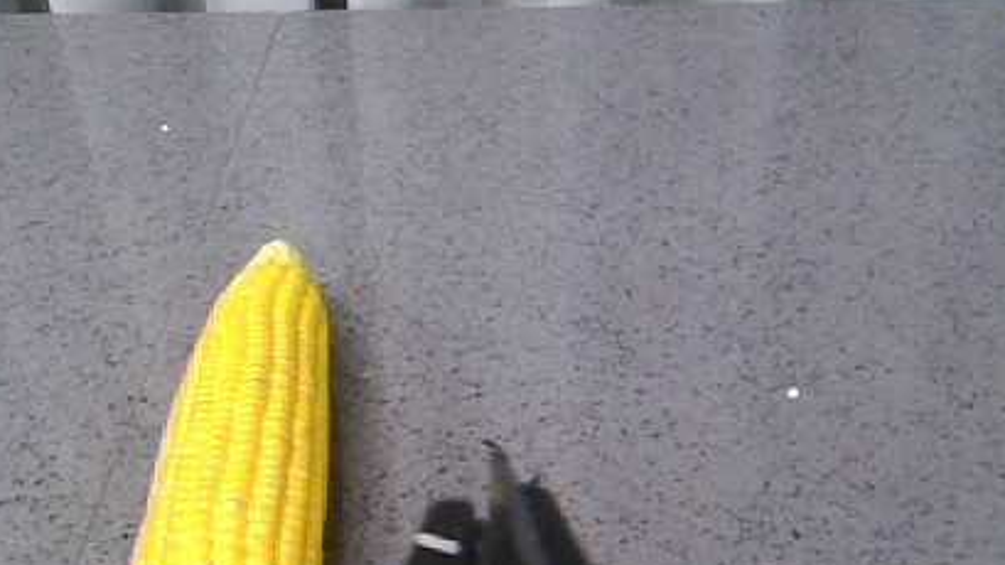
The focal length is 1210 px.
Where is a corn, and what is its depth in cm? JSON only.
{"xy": [227, 556], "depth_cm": 30.2}
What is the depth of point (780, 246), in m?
0.488
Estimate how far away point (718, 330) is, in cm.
44.4
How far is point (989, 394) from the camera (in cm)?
41.3
